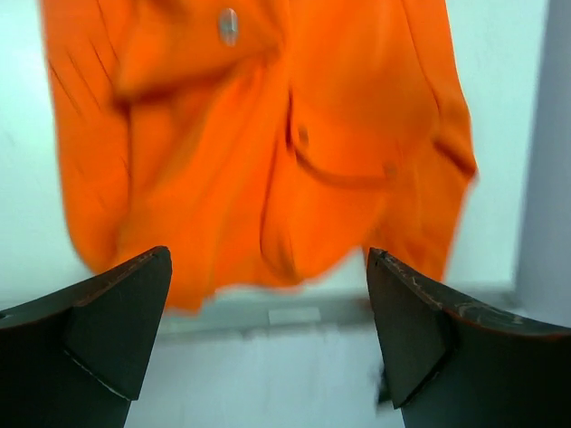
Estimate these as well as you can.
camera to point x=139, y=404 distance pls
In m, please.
Around 0.333 meters.
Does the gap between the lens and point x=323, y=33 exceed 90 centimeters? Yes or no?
No.
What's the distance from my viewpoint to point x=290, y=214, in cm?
Around 36.4 centimeters.
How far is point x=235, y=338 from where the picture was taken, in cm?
Around 38.1 centimeters.
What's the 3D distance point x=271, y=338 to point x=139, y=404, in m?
Around 0.147 meters.
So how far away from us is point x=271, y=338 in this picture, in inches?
Around 15.9 inches.
